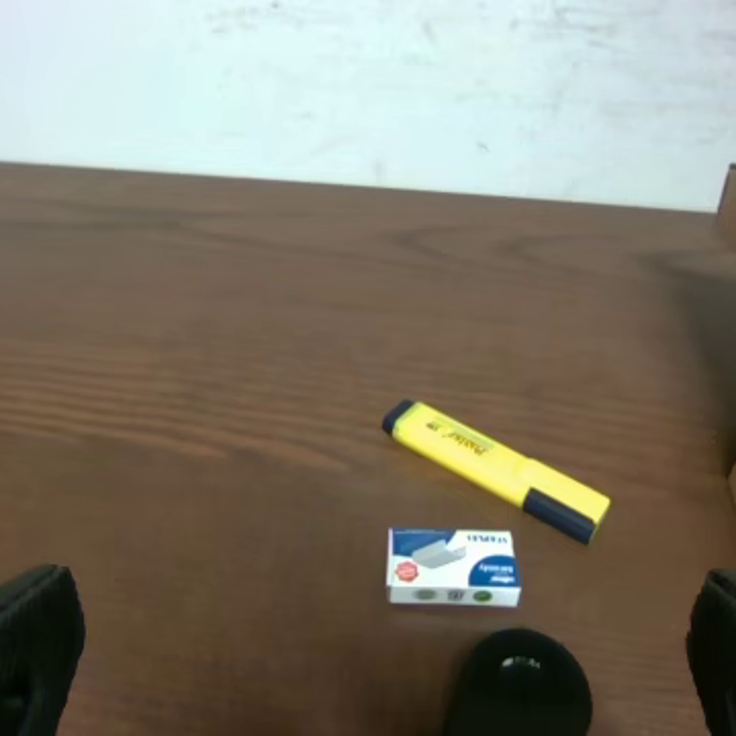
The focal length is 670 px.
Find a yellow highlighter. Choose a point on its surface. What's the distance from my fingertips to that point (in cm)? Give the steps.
Where the fingertips would meet: pixel (375, 604), depth ≈ 9.5 cm
Yellow highlighter: pixel (524, 481), depth ≈ 30.8 cm
Forward = object depth - fingertip depth = 30.8 - 9.5 = 21.3 cm
Right of the fingertips ≈ 6.7 cm
Down from the fingertips ≈ 1.8 cm
Total distance = sqrt(forward^2 + right^2 + down^2) = sqrt(21.3^2 + 6.7^2 + 1.8^2) = 22.4 cm
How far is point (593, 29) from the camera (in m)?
0.52
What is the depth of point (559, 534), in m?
0.30
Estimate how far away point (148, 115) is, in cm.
59.4
